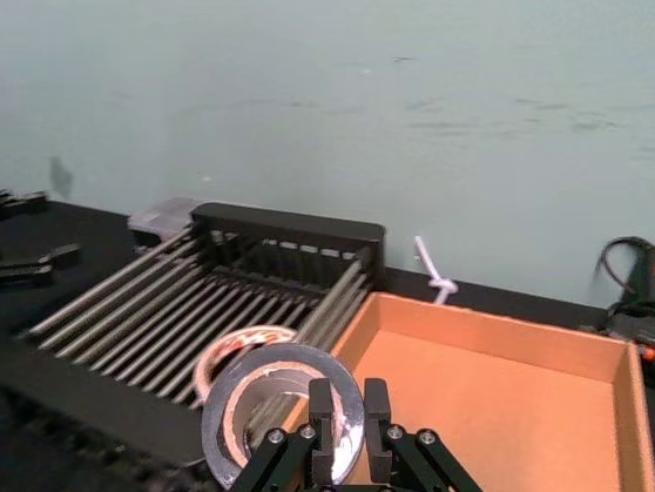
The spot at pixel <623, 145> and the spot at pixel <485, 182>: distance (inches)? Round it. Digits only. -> 4
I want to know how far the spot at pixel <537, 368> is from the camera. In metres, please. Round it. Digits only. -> 0.36
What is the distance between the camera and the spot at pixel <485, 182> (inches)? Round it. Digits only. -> 17
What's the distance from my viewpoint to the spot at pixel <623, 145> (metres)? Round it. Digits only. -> 0.36
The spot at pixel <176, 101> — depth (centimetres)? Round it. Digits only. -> 58
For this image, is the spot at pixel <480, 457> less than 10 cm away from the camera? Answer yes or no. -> no
